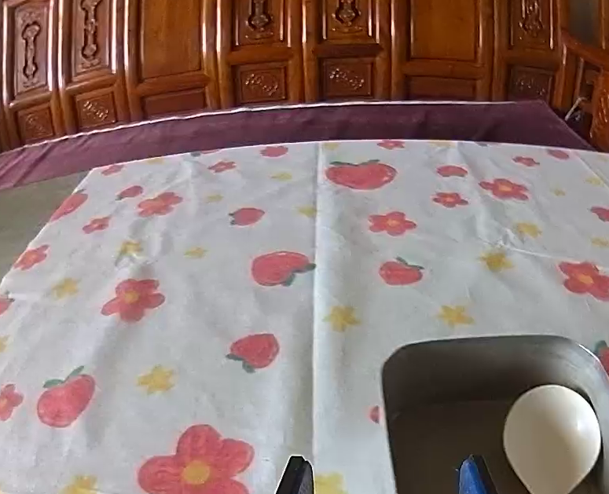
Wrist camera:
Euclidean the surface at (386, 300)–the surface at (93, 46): 1.278 m.
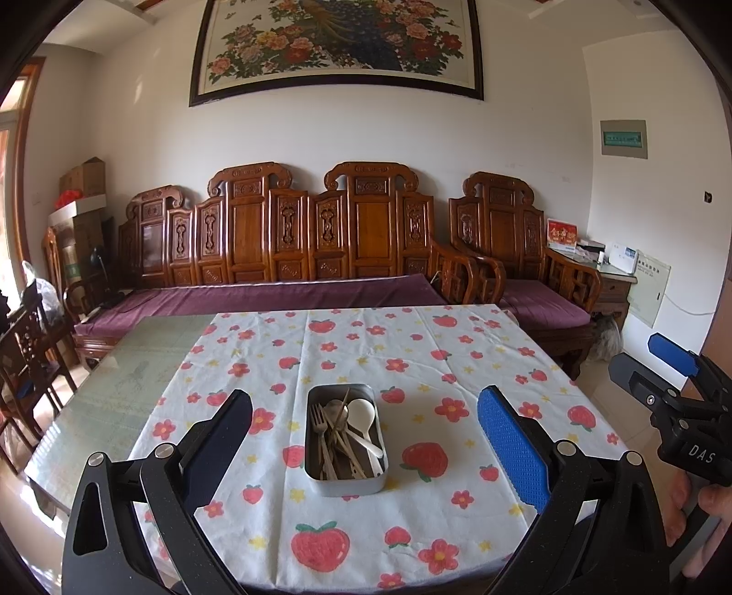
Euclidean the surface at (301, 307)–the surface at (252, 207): 0.717 m.
